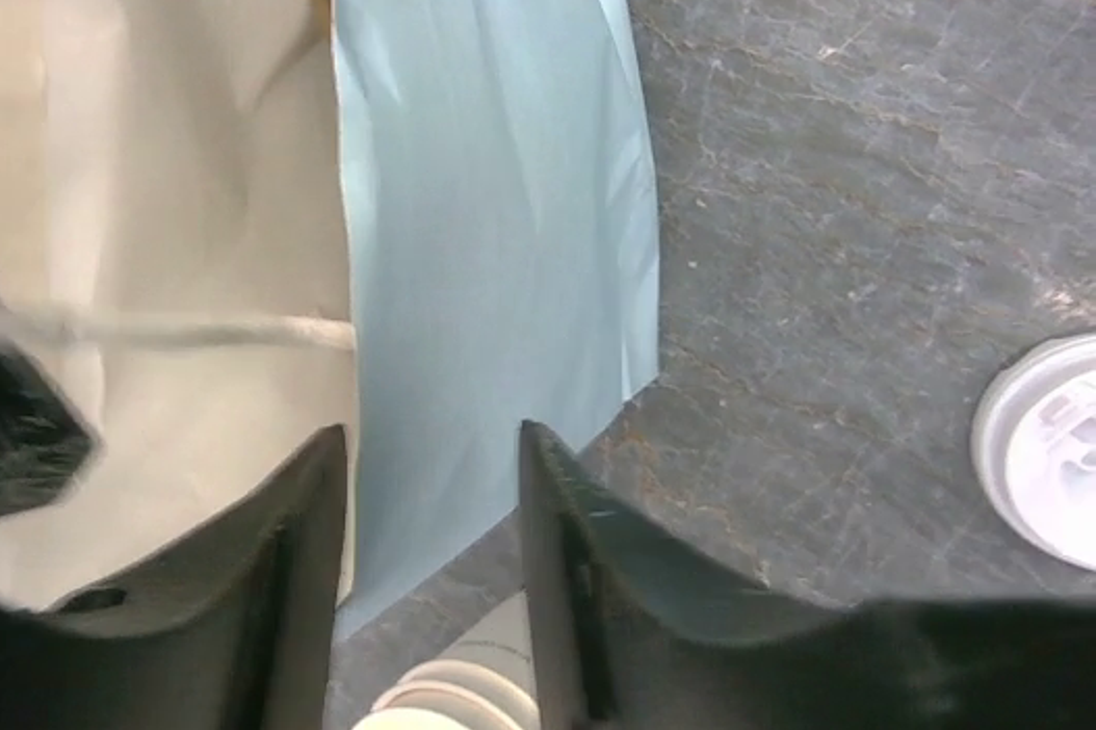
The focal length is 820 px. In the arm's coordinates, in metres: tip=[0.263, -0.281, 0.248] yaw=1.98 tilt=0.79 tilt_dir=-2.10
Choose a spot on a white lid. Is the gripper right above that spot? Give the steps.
White lid: pixel (1034, 433)
Where the gripper would land: (731, 255)
Error right in the image ≈ 0.113 m
Error up in the image ≈ -0.050 m
Image right, in the arm's axes = (cos(yaw), sin(yaw)) = (cos(1.98), sin(1.98)) = (-0.398, 0.917)
Image up, in the arm's axes = (-sin(yaw), cos(yaw)) = (-0.917, -0.398)
Move = error right × image right + error up × image up = 0.113 × (-0.398, 0.917) + (-0.050) × (-0.917, -0.398) = (0.001, 0.124) m
Goal = tip + move = (0.263, -0.281) + (0.001, 0.124) = (0.264, -0.157) m
Length of the move = √(0.001² + 0.124²) = 0.124 m
Lined up (within 0.02 m)? 0.124 ≥ 0.02, so no
